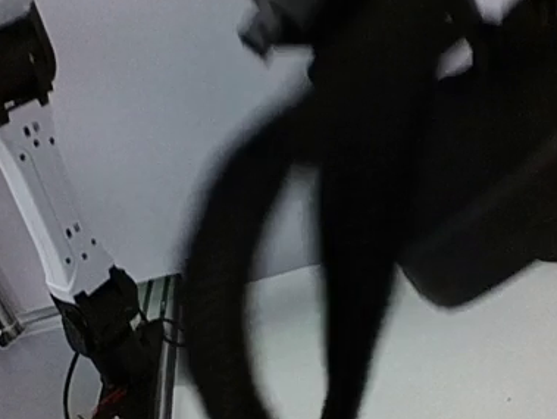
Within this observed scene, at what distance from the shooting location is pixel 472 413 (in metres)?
0.410

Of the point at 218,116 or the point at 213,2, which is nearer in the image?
the point at 213,2

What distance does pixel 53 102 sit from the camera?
63.2 centimetres

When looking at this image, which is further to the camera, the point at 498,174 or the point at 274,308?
the point at 274,308

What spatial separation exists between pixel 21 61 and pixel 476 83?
384mm

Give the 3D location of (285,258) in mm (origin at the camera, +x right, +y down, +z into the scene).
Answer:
(10, 70, 731)

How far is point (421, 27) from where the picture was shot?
0.529ft

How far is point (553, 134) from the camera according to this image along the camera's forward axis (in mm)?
132

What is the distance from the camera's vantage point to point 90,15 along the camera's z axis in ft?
1.937

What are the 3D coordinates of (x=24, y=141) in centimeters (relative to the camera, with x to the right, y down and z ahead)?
(-22.8, -5.8, 41.3)

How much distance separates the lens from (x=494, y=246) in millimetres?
150

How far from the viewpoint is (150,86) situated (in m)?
0.634

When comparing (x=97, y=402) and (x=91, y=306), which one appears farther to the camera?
(x=97, y=402)

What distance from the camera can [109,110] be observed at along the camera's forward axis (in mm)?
642

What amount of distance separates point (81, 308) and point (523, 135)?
0.463m

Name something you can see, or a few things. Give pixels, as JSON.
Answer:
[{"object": "blurred laces", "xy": [360, 234]}]

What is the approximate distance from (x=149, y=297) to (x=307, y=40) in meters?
0.622

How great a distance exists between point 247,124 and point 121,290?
0.897 ft
